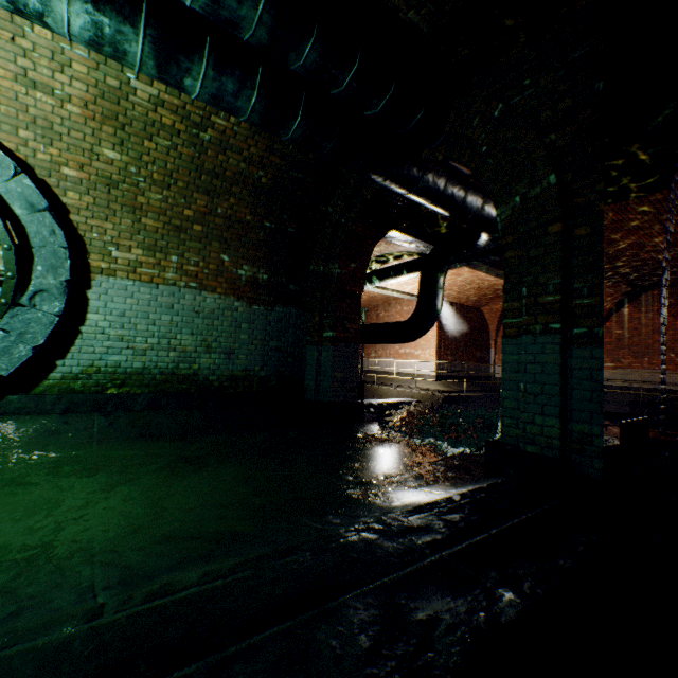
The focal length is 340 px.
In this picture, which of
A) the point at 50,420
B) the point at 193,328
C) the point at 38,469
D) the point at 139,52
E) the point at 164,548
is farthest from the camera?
the point at 193,328

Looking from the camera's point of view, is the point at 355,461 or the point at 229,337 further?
the point at 229,337

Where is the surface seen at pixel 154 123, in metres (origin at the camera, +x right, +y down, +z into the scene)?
(-2.44, -2.85, 4.48)

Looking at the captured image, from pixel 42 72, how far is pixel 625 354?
19.3 meters

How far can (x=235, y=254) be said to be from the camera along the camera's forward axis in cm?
581

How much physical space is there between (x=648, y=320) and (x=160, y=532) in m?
18.4

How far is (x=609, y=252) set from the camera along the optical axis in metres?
10.1

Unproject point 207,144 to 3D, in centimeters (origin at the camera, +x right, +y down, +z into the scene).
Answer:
(-190, -279, 487)

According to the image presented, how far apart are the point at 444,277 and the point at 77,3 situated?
7329mm

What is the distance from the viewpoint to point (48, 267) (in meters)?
4.21

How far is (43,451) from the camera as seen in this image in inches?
146

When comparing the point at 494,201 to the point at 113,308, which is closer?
the point at 494,201

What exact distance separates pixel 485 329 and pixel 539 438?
17.3 metres

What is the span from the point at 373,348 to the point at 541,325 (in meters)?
17.1

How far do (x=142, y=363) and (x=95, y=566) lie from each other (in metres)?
3.66

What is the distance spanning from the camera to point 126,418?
4625mm

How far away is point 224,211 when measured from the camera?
18.1ft

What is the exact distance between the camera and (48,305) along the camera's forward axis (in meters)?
4.20

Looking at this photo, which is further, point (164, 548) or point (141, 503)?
point (141, 503)

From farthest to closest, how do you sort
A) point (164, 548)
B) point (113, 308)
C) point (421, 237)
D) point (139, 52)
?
point (421, 237) > point (113, 308) > point (139, 52) > point (164, 548)

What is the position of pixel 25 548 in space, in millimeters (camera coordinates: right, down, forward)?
(-2065, 1380, 2236)

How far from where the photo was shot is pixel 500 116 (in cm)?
363

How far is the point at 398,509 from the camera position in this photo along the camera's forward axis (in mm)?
2457
